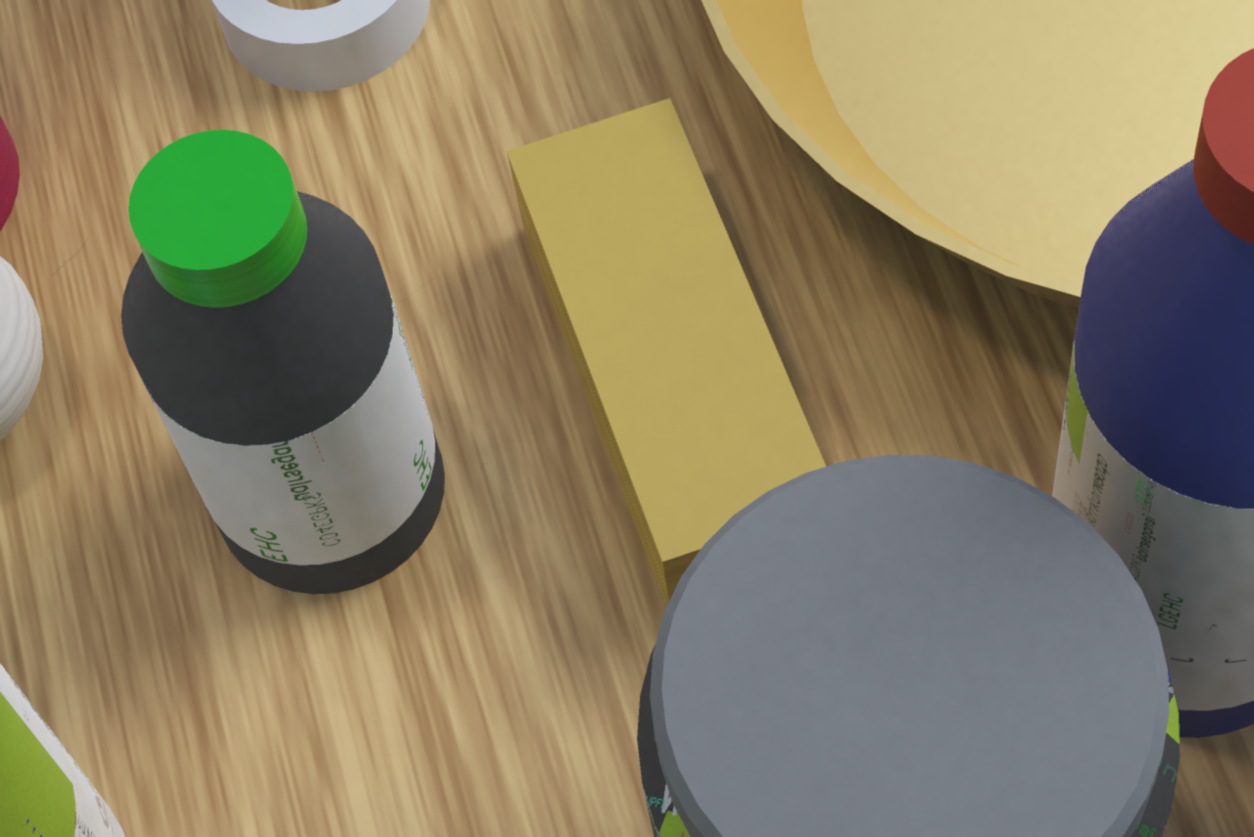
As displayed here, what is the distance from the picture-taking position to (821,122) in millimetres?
570

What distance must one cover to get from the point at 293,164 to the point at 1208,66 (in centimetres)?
21.4

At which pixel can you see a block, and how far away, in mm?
(660, 328), 538 mm

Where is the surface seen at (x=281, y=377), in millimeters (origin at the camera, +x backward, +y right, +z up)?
(-477, -64, 8)

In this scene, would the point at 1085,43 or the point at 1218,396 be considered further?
the point at 1085,43

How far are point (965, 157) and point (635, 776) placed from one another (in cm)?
16.4

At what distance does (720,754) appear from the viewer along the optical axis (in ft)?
1.29

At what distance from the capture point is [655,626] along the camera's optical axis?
0.54 meters

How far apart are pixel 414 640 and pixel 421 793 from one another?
0.112 feet

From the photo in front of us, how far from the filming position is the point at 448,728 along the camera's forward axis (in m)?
0.53

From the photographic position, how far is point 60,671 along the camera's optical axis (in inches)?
21.53

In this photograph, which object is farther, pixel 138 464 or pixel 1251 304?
pixel 138 464

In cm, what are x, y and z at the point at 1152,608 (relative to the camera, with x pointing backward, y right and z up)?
(-47.1, 9.6, -3.5)

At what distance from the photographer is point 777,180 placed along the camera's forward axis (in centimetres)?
59.1

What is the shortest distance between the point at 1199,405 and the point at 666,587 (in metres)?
0.15

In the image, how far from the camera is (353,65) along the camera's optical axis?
0.61 metres

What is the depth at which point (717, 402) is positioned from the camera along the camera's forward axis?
528mm

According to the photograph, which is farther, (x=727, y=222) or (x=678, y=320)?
(x=727, y=222)
